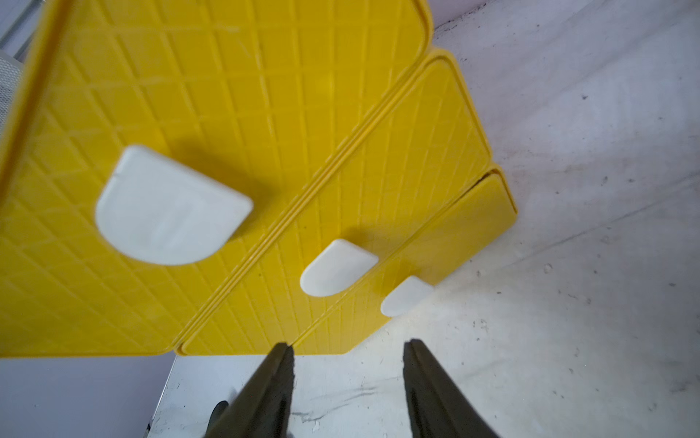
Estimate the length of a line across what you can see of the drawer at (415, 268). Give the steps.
Real size ≈ 18.0 cm
Edges: (313, 354), (508, 192)
Size in pixels = √((508 - 313)² + (354 - 192)²) = 254 px
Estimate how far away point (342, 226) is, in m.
0.116
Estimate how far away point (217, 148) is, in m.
0.073
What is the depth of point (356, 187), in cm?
10.4
